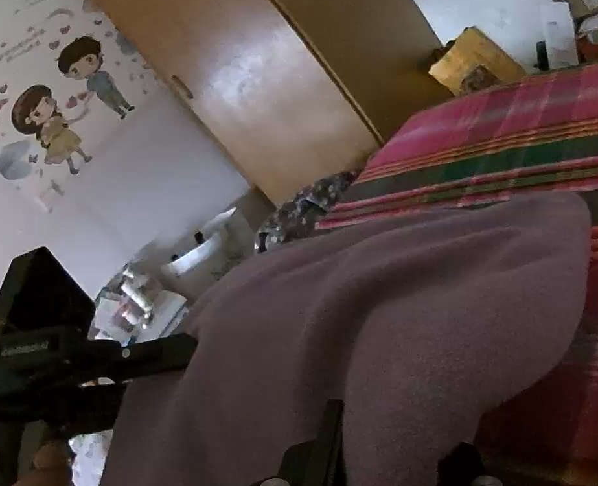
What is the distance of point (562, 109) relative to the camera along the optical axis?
29.1 centimetres

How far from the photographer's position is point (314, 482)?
0.248 ft

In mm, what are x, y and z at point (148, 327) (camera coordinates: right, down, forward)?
(-478, 243, 1173)

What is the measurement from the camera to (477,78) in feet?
3.78

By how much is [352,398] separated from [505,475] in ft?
0.26

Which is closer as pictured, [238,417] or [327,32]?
[238,417]

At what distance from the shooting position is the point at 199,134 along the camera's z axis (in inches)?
65.69

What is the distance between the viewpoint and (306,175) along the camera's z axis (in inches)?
49.58

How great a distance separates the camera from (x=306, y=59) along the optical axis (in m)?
1.02

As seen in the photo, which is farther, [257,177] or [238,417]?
[257,177]

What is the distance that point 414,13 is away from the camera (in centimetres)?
123.4

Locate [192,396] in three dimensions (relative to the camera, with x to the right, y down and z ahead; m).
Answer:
(-0.050, 0.066, 0.166)

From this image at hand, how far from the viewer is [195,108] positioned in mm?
1197

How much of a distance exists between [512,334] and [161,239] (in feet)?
5.30

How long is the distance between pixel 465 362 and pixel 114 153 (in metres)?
1.67

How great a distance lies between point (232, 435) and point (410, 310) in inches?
3.40

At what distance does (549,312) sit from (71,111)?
1.76 metres

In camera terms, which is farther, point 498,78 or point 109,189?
point 109,189

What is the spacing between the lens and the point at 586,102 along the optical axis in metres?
0.27

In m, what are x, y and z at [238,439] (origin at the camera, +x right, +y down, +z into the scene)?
(-0.026, 0.075, 0.142)

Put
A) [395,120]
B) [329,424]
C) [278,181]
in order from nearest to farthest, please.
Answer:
1. [329,424]
2. [395,120]
3. [278,181]

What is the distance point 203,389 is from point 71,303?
6.55 inches

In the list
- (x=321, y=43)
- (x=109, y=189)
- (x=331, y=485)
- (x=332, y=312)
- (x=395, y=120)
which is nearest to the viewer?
(x=331, y=485)
